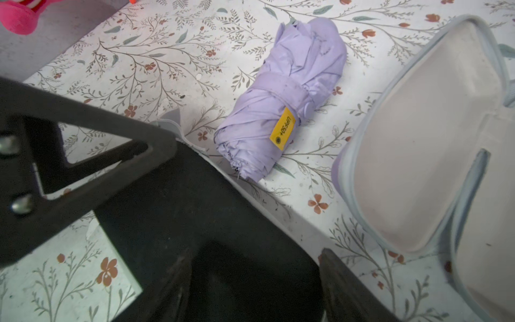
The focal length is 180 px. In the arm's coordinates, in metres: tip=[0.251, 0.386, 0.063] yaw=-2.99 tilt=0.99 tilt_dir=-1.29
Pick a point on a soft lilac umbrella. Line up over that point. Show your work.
Soft lilac umbrella: pixel (299, 74)
Spot straight below the gripper: (257, 260)
Gap right in the image ≈ 0.036 m
Gap up in the image ≈ 0.127 m
Image right, in the arm's axes = (cos(yaw), sin(yaw)) = (cos(-2.99), sin(-2.99)) = (-0.989, -0.151)
Image up, in the arm's axes = (-sin(yaw), cos(yaw)) = (0.151, -0.989)
Move = gap right × image right + gap up × image up = 0.036 × (-0.989, -0.151) + 0.127 × (0.151, -0.989) = (-0.016, -0.131) m
Target = tip + move = (0.251, 0.386) + (-0.016, -0.131) = (0.235, 0.255) m
Length of the move = √((-0.016)² + (-0.131)²) = 0.132 m
Lined up already (within 0.02 m)? 0.132 ≥ 0.02, so no
